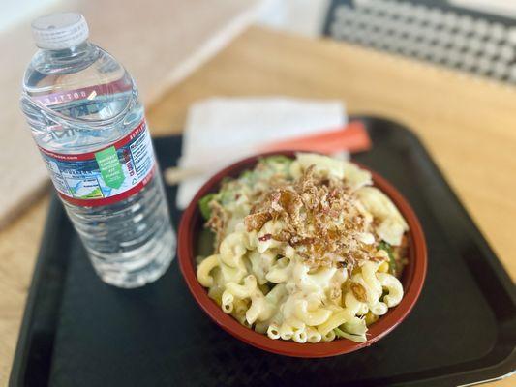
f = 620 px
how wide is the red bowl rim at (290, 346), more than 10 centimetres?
yes
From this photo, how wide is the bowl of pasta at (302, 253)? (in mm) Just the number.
153
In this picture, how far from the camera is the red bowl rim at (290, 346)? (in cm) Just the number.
36.3
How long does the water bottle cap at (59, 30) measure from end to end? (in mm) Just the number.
31
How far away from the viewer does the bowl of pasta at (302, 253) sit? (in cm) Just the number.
37.4
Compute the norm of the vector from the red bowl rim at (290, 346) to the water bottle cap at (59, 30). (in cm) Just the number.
22.3
